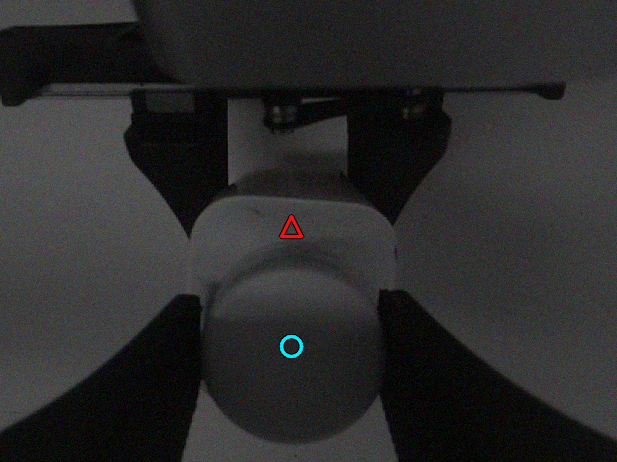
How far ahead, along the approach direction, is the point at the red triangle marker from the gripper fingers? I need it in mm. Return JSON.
{"estimate_mm": 17}
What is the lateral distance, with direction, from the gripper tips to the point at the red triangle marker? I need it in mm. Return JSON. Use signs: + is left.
{"left_mm": -1}
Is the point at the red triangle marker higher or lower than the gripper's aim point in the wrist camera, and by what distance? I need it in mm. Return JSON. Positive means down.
{"down_mm": -20}
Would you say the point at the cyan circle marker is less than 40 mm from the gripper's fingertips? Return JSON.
{"estimate": true}
